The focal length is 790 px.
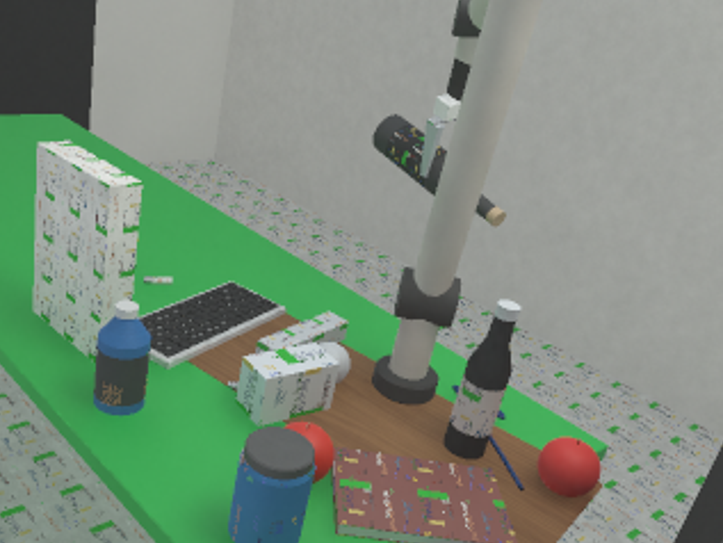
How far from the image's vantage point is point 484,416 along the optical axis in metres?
1.094

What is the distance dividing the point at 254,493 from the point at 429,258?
44.6 centimetres

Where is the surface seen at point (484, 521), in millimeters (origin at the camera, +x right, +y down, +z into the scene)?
(151, 309, 980)

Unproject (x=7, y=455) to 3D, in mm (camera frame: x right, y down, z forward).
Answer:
(-1052, 548, 2261)

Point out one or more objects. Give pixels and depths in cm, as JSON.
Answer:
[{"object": "bottle", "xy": [482, 386], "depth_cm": 107.6}, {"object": "jar", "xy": [272, 491], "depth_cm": 82.2}, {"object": "box", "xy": [306, 334], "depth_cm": 128.2}, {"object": "keyboard", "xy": [206, 322], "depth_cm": 129.2}]

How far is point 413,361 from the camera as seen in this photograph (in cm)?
120.9

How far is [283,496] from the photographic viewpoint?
827 millimetres

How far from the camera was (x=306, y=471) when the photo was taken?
83.6cm

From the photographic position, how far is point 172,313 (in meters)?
1.291

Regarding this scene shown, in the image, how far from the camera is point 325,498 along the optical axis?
979 millimetres

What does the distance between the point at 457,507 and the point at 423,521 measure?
0.060 meters

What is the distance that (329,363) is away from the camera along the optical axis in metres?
1.125

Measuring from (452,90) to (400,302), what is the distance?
1.280 ft

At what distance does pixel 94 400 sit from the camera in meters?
1.047
